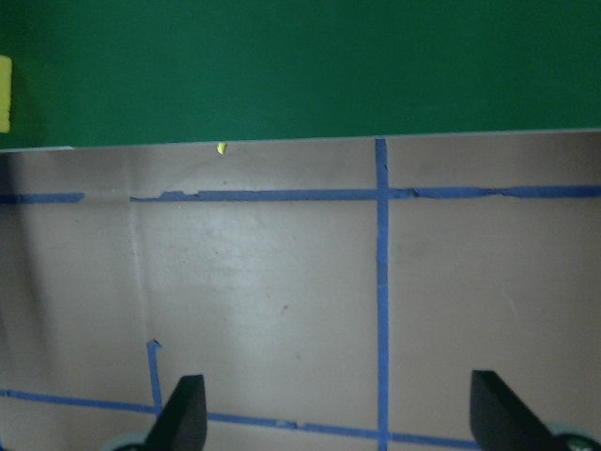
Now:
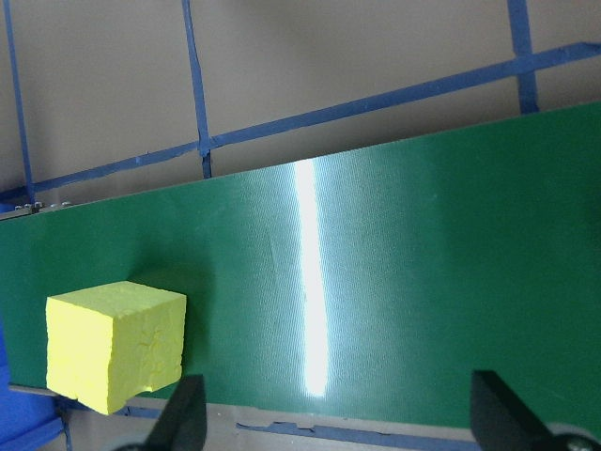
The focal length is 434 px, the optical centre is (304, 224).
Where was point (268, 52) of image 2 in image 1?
out of view
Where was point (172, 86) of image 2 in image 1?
out of view
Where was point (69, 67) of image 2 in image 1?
out of view
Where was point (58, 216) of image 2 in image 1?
out of view
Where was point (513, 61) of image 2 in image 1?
out of view
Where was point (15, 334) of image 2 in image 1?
out of view
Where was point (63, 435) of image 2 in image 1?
out of view
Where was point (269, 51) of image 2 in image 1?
out of view
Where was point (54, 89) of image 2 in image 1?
out of view
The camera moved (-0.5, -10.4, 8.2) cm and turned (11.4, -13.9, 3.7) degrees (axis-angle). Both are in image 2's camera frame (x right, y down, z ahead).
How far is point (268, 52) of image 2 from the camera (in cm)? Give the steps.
In image 1: out of view, so can't triangulate
Depth by eye ≈ 33.6 cm
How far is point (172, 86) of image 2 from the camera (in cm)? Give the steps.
In image 1: out of view, so can't triangulate
Depth by eye ≈ 38.0 cm
